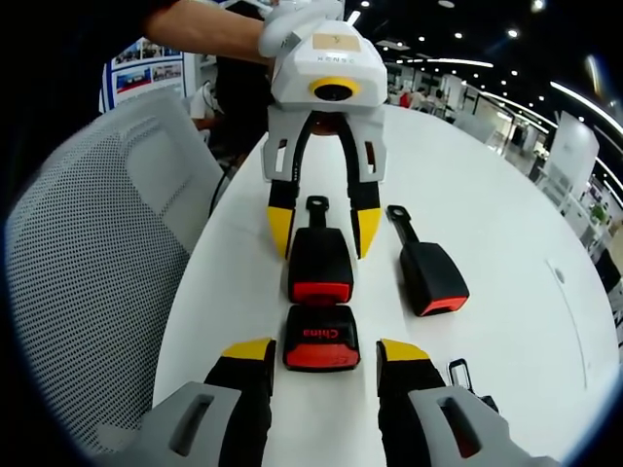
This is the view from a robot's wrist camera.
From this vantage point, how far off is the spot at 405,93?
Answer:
~4272 mm.
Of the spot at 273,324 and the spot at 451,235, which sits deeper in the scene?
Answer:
The spot at 451,235.
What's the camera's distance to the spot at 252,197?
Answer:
~275 mm.
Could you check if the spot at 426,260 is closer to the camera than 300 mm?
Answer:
Yep.
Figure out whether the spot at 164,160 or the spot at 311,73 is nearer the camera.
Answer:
The spot at 311,73.
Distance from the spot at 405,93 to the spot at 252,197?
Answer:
~6182 mm.
